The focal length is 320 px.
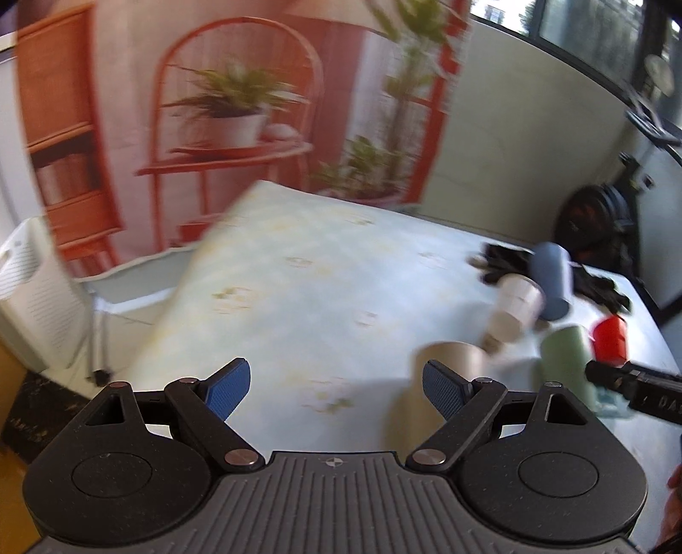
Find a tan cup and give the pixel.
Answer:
[452, 358]

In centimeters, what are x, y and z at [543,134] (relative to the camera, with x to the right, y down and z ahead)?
(93.7, -70.0, 110.1)

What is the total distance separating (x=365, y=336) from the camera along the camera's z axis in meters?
0.329

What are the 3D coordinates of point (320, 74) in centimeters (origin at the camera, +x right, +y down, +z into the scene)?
(-4.0, -53.1, 66.3)

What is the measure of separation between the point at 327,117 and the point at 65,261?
2.660 feet

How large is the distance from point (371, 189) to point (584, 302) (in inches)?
29.38

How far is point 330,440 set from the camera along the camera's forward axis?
24.4 cm

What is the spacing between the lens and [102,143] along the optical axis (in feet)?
1.645

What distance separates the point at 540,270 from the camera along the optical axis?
1.303 ft

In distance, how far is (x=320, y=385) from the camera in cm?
28.0

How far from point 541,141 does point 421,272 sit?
126.3cm

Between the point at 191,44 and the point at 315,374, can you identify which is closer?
the point at 315,374

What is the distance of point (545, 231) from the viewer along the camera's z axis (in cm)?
144.1

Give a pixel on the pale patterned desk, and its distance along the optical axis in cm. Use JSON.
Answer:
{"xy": [298, 273], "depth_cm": 38.2}

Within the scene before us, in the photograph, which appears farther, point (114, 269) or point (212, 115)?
point (114, 269)

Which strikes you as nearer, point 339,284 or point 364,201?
point 339,284

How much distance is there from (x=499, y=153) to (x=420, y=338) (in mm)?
1271

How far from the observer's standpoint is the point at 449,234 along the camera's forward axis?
0.504 metres

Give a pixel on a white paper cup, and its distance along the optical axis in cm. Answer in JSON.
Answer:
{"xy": [518, 305], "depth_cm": 32.5}

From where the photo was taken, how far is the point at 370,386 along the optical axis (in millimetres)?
287
